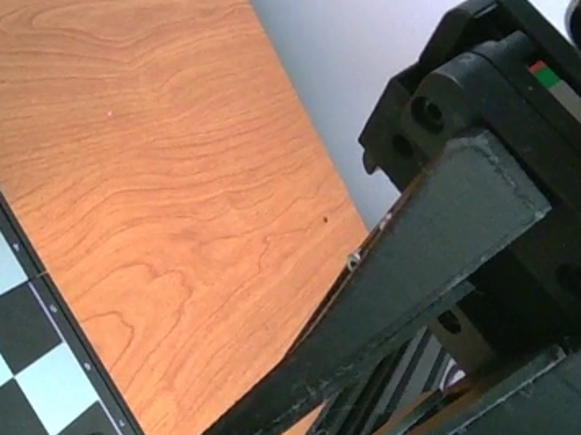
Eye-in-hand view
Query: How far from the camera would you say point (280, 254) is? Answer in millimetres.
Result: 500 mm.
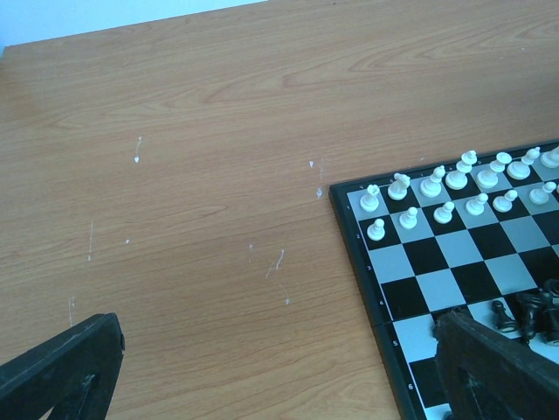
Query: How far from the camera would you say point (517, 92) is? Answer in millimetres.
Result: 414 mm.
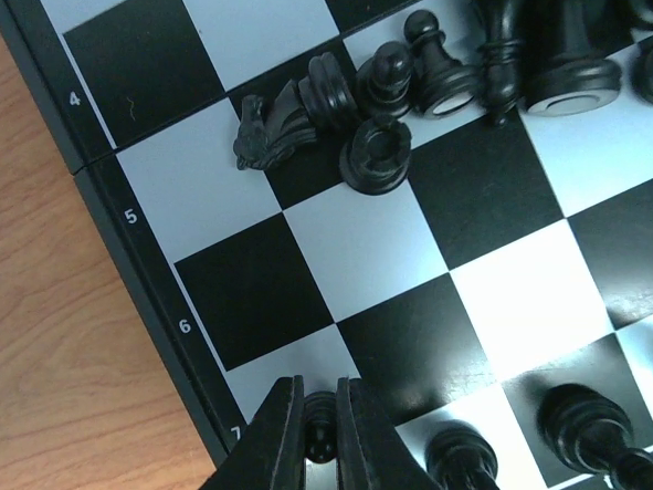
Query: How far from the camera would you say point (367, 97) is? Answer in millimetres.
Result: 100 mm.
